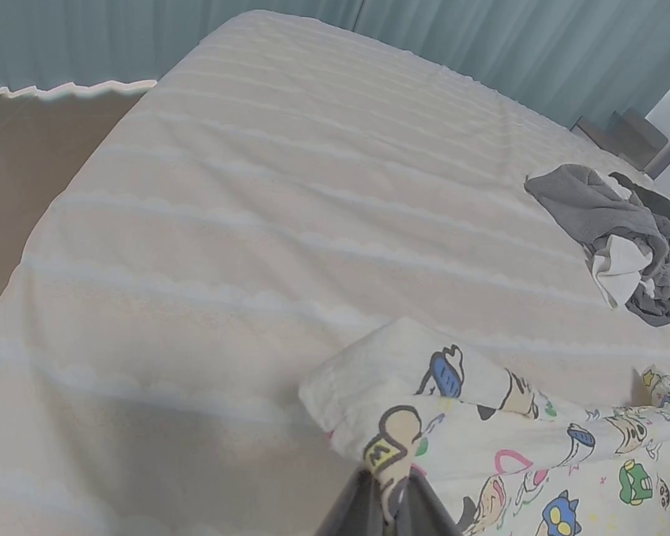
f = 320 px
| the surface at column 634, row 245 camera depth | 367 mm |
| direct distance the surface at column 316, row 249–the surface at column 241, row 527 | 210 mm |
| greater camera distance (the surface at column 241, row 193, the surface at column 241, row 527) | the surface at column 241, row 193 |
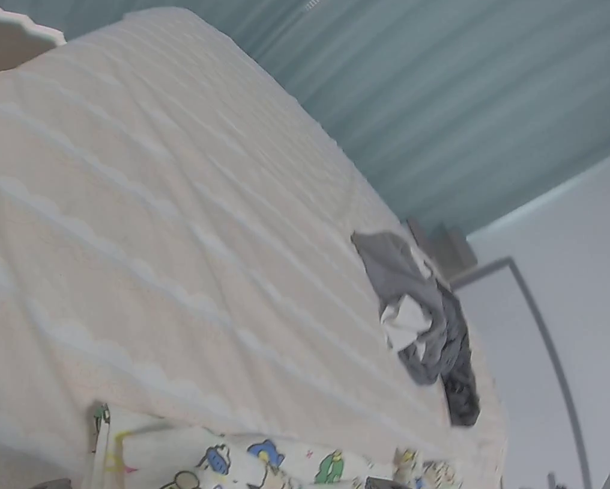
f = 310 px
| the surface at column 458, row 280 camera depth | 2018 mm |
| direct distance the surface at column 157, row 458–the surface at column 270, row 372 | 170 mm |
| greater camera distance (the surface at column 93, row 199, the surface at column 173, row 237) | the surface at column 173, row 237 |
